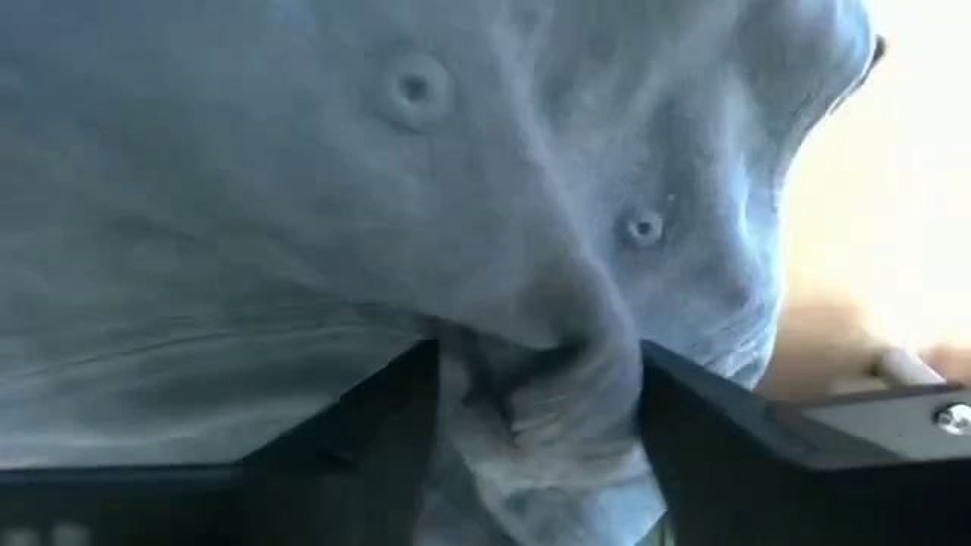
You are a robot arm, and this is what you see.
**From the wrist camera view, how far is the grey cap located at (454, 181) from the fingertips?**
Distance is 44 mm.

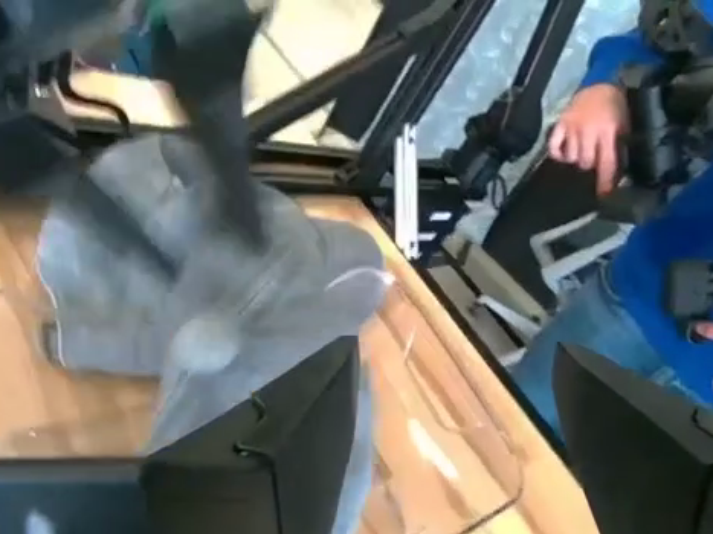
**From the wrist camera view, how far is the hat located at (193, 275) from the fingertips?**
Distance is 252 mm.

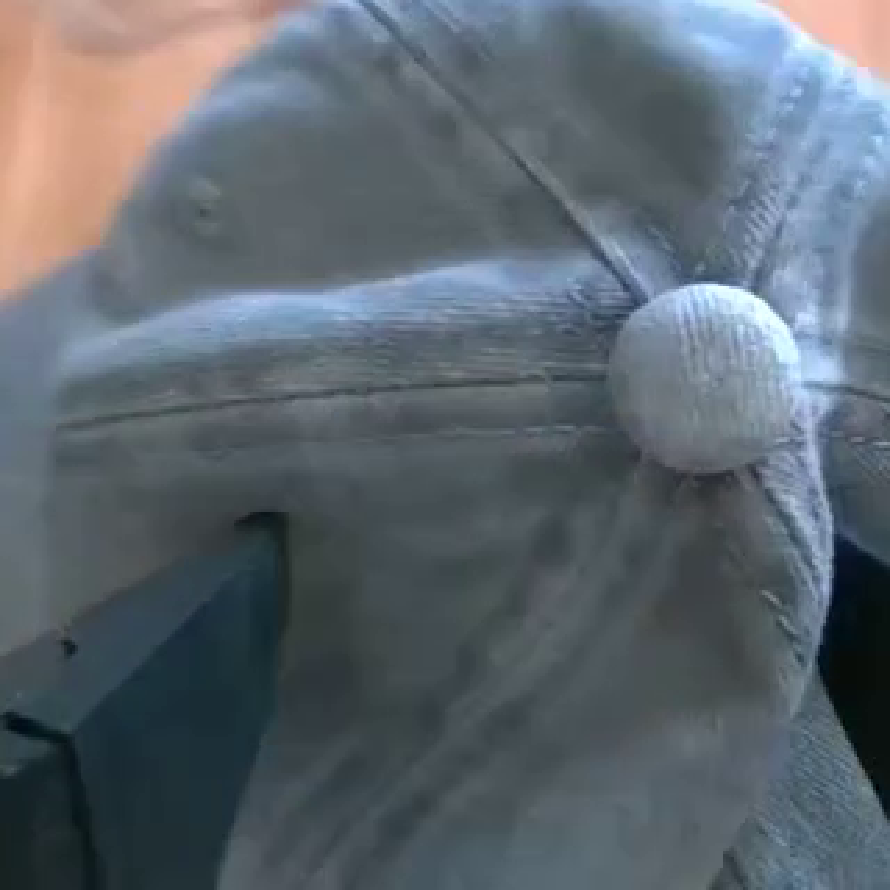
**From the wrist camera view, how far is the button located at (705, 376) from the fingertips?**
Distance is 36 mm.

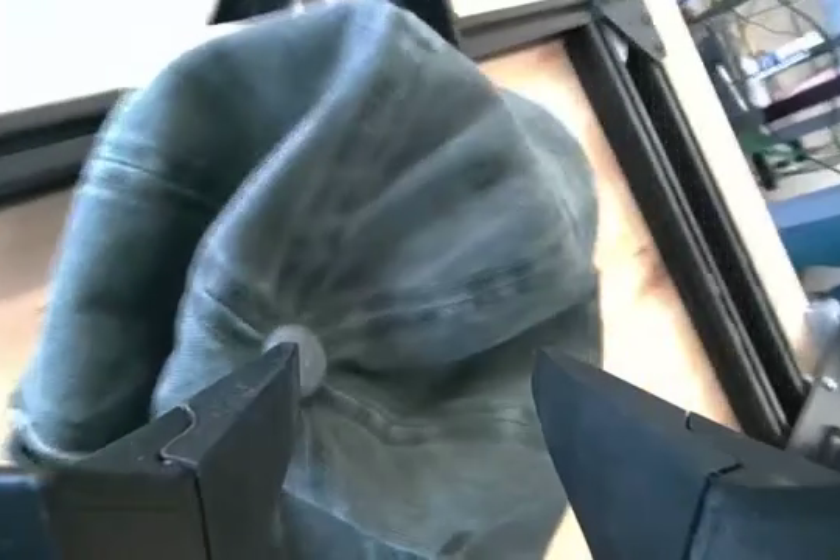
**From the wrist camera view, how far is the top button located at (311, 366) from the fingertips?**
Distance is 27 mm.

